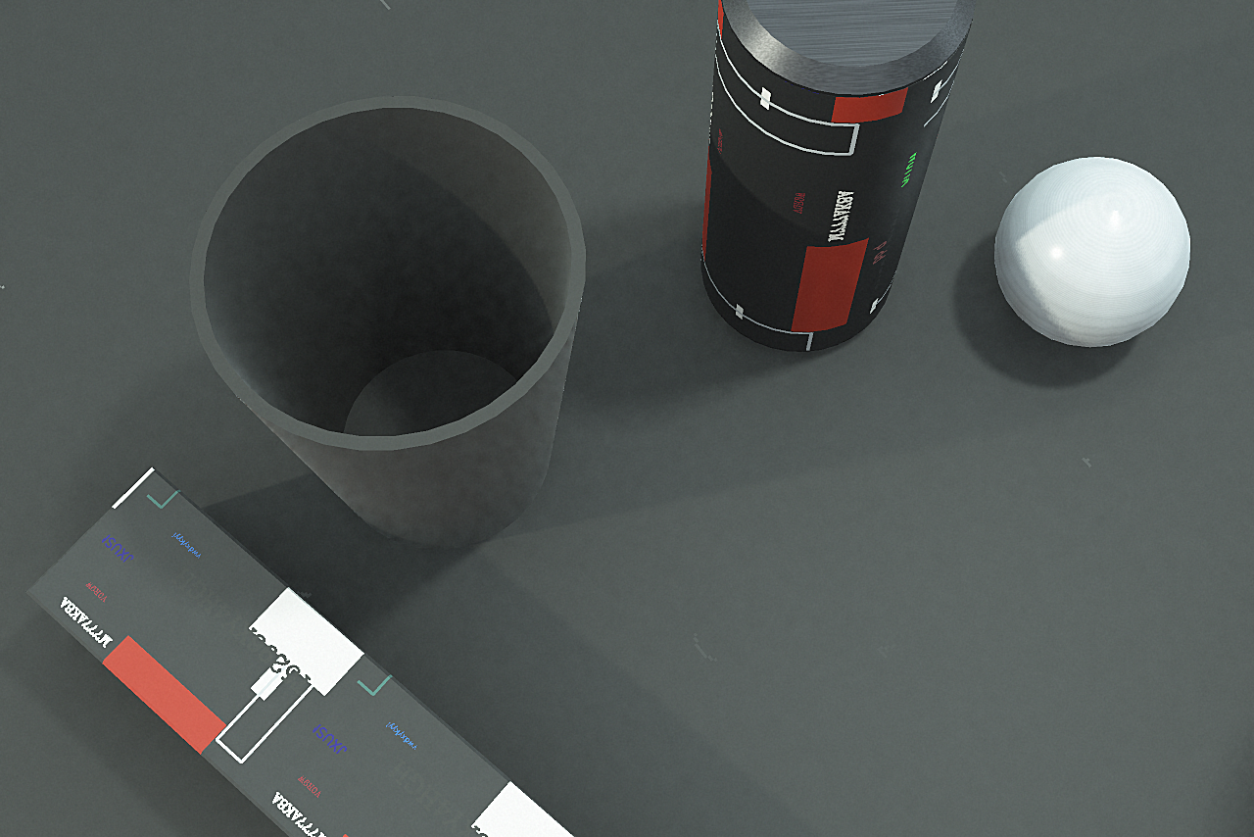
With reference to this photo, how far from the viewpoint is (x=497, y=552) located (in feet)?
1.448

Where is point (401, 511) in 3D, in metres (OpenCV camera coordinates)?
(-0.053, 0.022, 0.396)

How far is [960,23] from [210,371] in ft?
0.742

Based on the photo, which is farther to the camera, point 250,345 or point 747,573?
point 747,573

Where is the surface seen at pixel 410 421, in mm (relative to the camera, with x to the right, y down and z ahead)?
(-58, 1, 451)

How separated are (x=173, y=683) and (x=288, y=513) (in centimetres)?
6.6

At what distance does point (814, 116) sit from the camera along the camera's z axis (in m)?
0.350

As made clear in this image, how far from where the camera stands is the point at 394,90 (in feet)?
1.622

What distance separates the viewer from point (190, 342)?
18.29 inches

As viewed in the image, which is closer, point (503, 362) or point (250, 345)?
point (250, 345)

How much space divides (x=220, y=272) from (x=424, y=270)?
7.1cm

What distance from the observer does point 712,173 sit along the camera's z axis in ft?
1.341

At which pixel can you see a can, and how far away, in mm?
[820,157], 364 mm

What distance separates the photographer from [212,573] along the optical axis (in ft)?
1.321

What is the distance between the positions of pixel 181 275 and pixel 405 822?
176mm

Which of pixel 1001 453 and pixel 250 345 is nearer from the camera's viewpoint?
pixel 250 345

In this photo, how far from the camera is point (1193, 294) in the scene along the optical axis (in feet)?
1.534

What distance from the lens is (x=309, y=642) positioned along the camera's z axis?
0.396 meters
